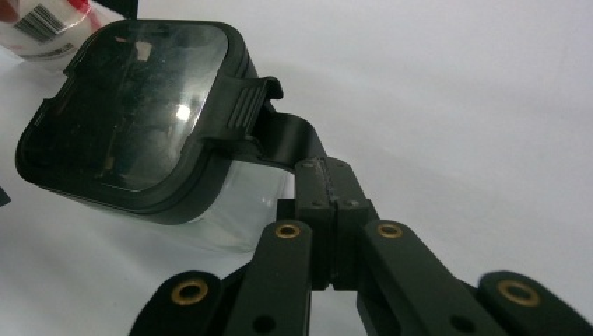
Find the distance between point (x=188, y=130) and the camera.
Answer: 91 mm.
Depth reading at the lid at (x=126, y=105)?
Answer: 101 mm.
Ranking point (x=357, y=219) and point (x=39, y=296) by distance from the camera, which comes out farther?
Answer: Point (x=39, y=296).
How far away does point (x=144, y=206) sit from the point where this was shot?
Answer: 87 mm.
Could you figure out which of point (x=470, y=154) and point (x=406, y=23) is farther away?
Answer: Point (x=406, y=23).
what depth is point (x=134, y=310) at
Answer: 163 mm.
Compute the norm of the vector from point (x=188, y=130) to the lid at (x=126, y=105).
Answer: 28 mm.
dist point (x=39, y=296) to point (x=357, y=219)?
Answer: 207 mm.
